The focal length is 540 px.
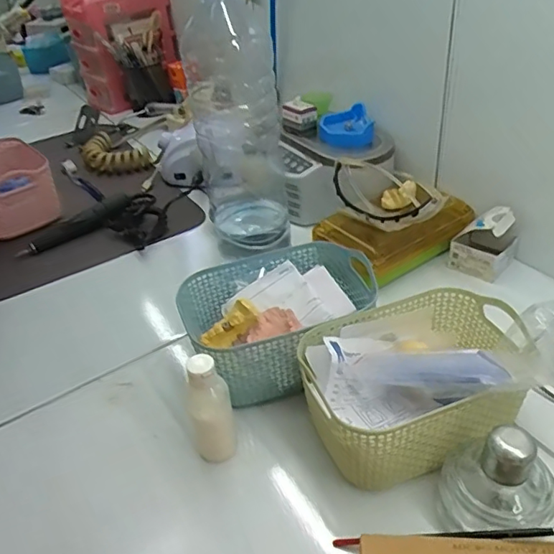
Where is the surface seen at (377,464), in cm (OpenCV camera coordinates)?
(7.1, 13.3, 37.9)

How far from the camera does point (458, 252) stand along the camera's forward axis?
2.001 ft

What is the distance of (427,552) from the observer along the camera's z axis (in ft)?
1.08

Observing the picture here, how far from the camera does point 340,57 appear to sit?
2.895ft

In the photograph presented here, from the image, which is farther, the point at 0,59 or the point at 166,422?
the point at 0,59

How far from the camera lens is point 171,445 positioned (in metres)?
0.47

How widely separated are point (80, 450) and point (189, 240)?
1.111ft

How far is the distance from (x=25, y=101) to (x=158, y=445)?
1.05 metres

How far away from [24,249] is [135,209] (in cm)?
15.3

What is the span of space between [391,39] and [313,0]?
0.14m

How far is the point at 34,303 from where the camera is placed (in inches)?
26.37

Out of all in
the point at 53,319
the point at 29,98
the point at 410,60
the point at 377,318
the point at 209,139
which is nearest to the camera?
the point at 377,318

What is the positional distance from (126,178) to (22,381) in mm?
358

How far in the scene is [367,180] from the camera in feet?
2.21

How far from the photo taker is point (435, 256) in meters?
0.63

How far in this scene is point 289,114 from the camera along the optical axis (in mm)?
712

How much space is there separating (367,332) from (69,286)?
1.324ft

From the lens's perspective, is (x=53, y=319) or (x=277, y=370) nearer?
(x=277, y=370)

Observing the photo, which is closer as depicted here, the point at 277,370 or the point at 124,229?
the point at 277,370

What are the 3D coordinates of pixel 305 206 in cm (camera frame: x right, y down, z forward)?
(3.6, -9.0, 70.1)

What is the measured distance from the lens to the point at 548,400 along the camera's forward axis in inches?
18.00

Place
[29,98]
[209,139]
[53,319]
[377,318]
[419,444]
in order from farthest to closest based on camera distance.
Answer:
[29,98] → [53,319] → [209,139] → [377,318] → [419,444]

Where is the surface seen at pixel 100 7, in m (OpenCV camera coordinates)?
(-0.367, -0.560, 1.156)
